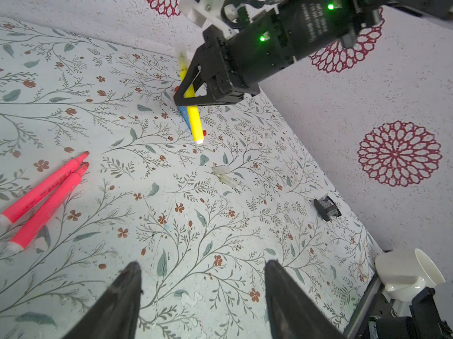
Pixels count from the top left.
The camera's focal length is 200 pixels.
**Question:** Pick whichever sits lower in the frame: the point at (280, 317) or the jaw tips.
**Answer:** the point at (280, 317)

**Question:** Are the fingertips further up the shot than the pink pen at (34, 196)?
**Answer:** no

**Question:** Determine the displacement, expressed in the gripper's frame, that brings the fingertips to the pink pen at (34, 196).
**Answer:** left 19.7 centimetres, down 5.8 centimetres, forward 13.3 centimetres

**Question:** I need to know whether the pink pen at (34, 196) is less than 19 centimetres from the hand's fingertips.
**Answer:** no

